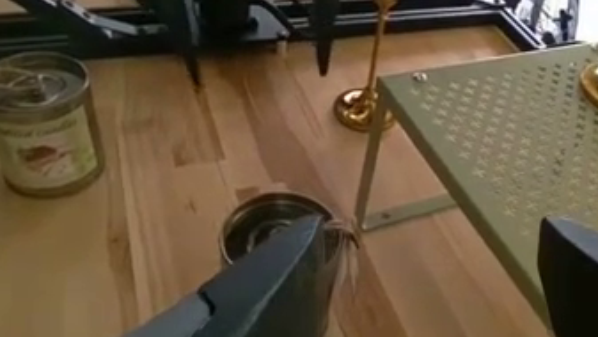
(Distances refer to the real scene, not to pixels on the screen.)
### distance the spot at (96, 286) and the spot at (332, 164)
8.7in

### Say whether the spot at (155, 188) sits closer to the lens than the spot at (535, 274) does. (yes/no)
No

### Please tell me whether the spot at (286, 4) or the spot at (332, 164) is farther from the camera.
The spot at (286, 4)

